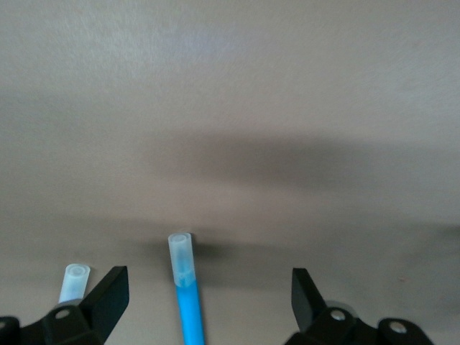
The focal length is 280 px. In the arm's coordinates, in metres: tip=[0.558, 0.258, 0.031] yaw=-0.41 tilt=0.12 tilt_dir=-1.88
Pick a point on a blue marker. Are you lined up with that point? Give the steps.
Blue marker: at (180, 241)
Where the gripper would land: (215, 246)
Gap right in the image ≈ -0.024 m
Gap up in the image ≈ 0.007 m
Image right, in the arm's axes = (cos(yaw), sin(yaw)) = (cos(-0.41), sin(-0.41)) = (0.917, -0.399)
Image up, in the arm's axes = (-sin(yaw), cos(yaw)) = (0.399, 0.917)
Move = gap right × image right + gap up × image up = -0.024 × (0.917, -0.399) + 0.007 × (0.399, 0.917) = (-0.019, 0.016) m
Target = tip + move = (0.558, 0.258) + (-0.019, 0.016) = (0.539, 0.274) m
Length of the move = √((-0.019)² + 0.016²) = 0.025 m
Lined up (within 0.02 m)? 0.025 ≥ 0.02, so no
